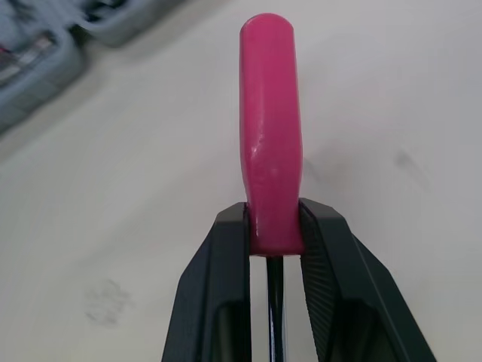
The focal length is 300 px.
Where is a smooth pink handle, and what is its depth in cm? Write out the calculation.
Location: (272, 152)
Endpoints: (240, 136), (300, 133)
Span in the image = sqrt((300 - 240)^2 + (136 - 133)^2) = 60 px
Actual span ≈ 1.9 cm
Depth = focal length * actual span / span in the image = 300 * 1.9 / 60 = 9.5 cm
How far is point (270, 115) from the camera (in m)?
0.092
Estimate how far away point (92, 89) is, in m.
0.188
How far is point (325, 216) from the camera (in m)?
0.079
